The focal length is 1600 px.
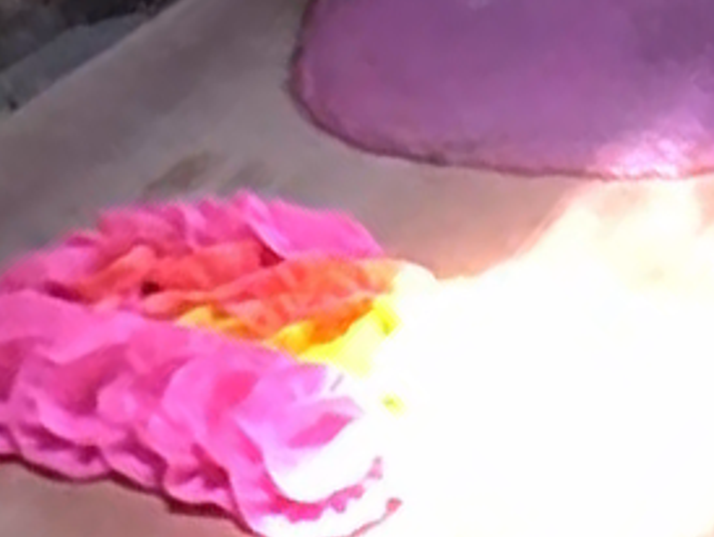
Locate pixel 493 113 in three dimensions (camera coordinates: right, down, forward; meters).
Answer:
(0.075, -0.085, 0.874)

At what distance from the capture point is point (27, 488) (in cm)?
66.2

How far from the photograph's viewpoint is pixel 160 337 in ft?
2.237

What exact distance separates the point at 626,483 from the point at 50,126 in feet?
1.439

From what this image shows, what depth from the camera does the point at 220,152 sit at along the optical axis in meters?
0.878

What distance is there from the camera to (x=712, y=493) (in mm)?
612

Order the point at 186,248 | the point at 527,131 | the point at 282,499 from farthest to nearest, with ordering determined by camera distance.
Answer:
the point at 527,131 → the point at 186,248 → the point at 282,499

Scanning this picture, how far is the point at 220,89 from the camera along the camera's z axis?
927 mm

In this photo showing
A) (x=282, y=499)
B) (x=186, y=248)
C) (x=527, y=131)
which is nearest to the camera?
(x=282, y=499)

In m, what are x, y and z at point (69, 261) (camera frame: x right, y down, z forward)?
(-0.133, -0.003, 0.762)

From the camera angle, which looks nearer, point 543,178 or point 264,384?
point 264,384

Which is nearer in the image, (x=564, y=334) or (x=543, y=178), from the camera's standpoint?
(x=564, y=334)

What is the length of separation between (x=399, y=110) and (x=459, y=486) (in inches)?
12.63

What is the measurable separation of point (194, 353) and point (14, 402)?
76 millimetres

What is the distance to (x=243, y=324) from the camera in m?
0.716

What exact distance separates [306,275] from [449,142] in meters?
0.176

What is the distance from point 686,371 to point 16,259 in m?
0.326

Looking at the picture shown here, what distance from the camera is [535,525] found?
0.603 m

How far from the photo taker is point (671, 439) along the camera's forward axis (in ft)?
2.099

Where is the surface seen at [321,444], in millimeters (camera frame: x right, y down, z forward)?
(-13, 69, 641)

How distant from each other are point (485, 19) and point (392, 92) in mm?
84

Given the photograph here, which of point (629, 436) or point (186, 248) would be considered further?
point (186, 248)

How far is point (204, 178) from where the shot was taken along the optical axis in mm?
859
